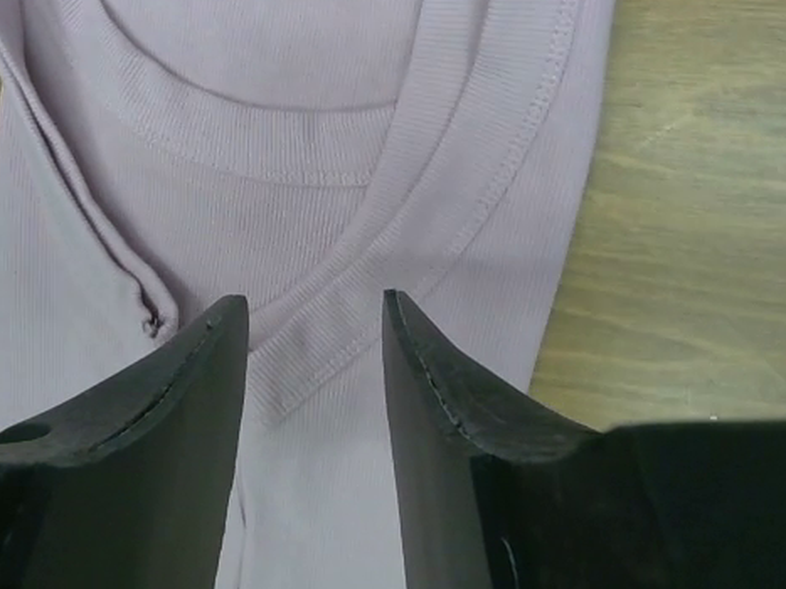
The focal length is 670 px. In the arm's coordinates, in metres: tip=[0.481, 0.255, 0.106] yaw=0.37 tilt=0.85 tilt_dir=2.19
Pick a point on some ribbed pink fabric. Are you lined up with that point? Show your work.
Ribbed pink fabric: pixel (297, 95)
Going straight down, the gripper lands at: (380, 267)
Offset right in the picture ~ -0.027 m
Offset up in the picture ~ 0.057 m
Picture right, in the arm's axes = (cos(yaw), sin(yaw)) = (cos(0.37), sin(0.37)) = (0.932, 0.362)
Picture up, in the arm's axes = (-sin(yaw), cos(yaw)) = (-0.362, 0.932)
Move = offset right * picture right + offset up * picture up = -0.027 * (0.932, 0.362) + 0.057 * (-0.362, 0.932) = (-0.046, 0.043) m
New position = tip + move = (0.481, 0.255) + (-0.046, 0.043) = (0.435, 0.298) m
Distance to move = sqrt((-0.046)**2 + 0.043**2) = 0.063 m
Lined up (within 0.02 m)? 0.063 >= 0.02, so no
